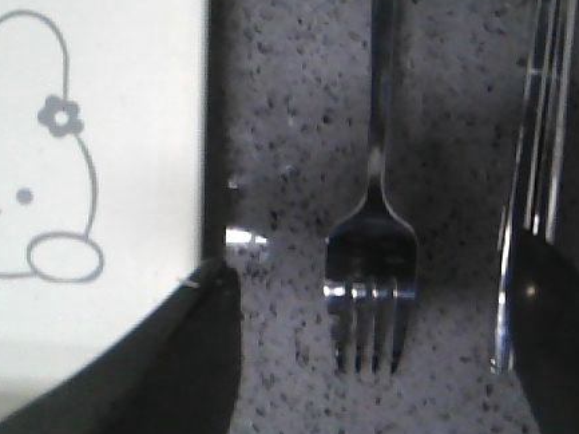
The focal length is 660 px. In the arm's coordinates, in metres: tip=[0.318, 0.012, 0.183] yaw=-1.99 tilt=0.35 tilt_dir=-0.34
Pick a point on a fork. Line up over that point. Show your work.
Fork: at (369, 267)
Spot straight below the gripper: (388, 241)
Offset right in the picture ≈ -0.005 m
Offset up in the picture ≈ -0.006 m
Picture right, in the arm's axes = (cos(yaw), sin(yaw)) = (cos(-1.99), sin(-1.99)) = (-0.407, -0.913)
Picture up, in the arm's axes = (-sin(yaw), cos(yaw)) = (0.913, -0.407)
Move = offset right * picture right + offset up * picture up = -0.005 * (-0.407, -0.913) + (-0.006) * (0.913, -0.407) = (-0.003, 0.007) m
Goal = tip + move = (0.318, 0.012) + (-0.003, 0.007) = (0.315, 0.019) m
Length of the move = sqrt((-0.003)^2 + 0.007^2) = 0.008 m
Lined up before moving (within 0.02 m)? 0.008 < 0.02, so yes
